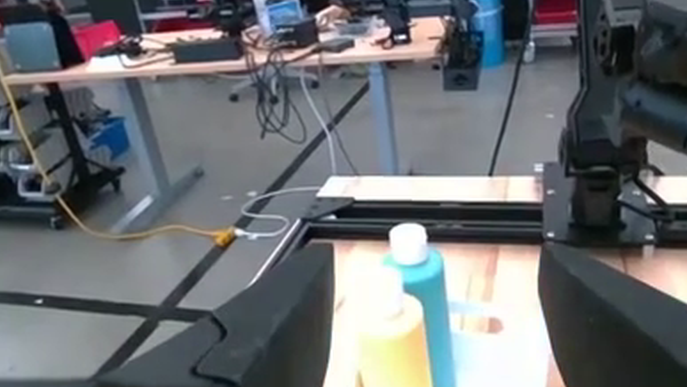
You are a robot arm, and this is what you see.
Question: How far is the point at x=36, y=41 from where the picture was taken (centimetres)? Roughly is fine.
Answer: The range from the camera to the point at x=36, y=41 is 238 cm.

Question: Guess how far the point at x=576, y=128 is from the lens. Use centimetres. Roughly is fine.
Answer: The camera is separated from the point at x=576, y=128 by 60 cm.

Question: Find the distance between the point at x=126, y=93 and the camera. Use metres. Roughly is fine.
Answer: Along the camera's viewing axis, the point at x=126, y=93 is 2.74 m out.

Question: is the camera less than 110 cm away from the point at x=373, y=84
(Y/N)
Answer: N

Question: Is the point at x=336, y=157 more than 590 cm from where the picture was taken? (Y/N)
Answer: N

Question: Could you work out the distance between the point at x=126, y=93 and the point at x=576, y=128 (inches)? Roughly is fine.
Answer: Straight-line distance, the point at x=126, y=93 to the point at x=576, y=128: 99 in.

